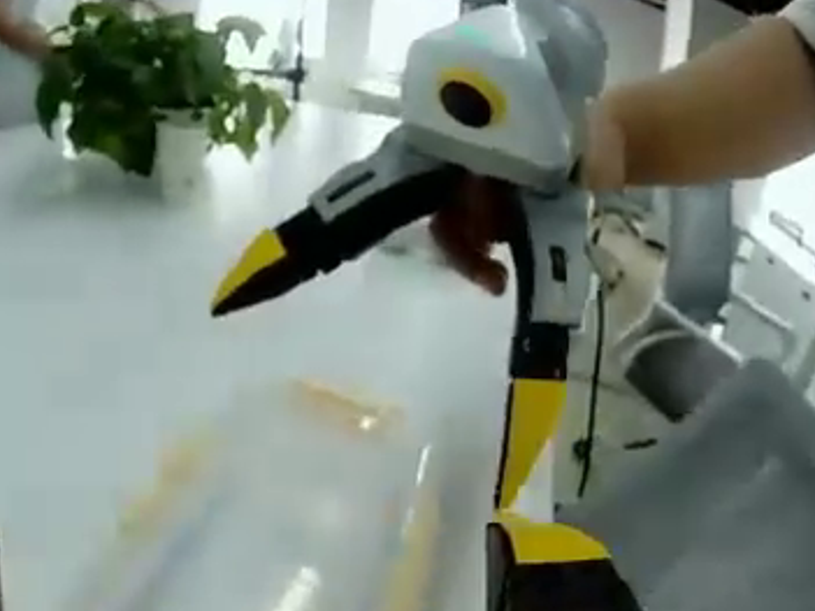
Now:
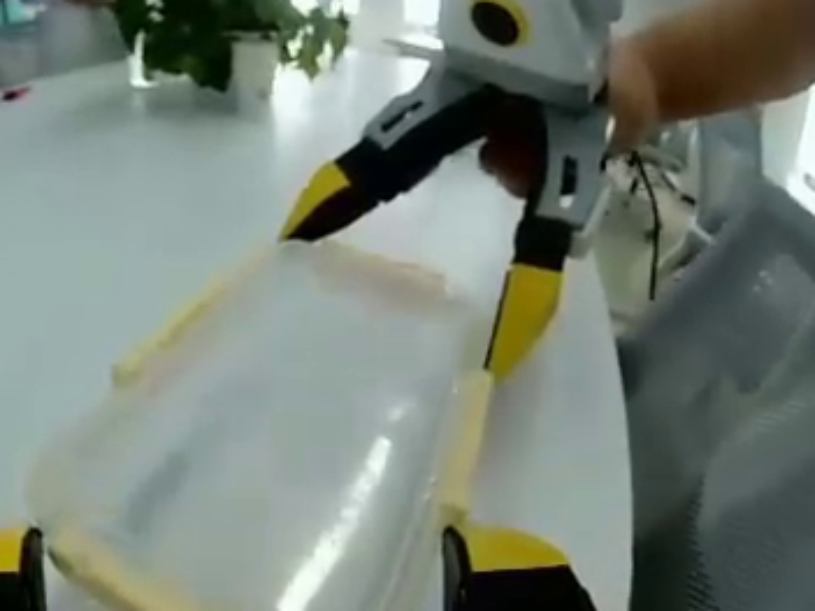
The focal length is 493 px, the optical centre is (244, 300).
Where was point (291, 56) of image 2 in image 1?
[227, 133]
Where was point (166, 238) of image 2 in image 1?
[45, 398]
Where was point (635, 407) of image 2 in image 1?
hidden
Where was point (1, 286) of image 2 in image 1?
out of view
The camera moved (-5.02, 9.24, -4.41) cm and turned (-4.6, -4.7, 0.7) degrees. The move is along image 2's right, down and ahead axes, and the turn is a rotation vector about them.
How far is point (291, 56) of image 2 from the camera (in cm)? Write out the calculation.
Same point in image 1: (227, 133)
Lens distortion: too large to triangulate
Depth by eye ~ 74.2 cm
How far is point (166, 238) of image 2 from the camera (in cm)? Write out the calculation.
Same point in image 1: (45, 398)
Lens distortion: too large to triangulate
Depth by eye ~ 37.8 cm
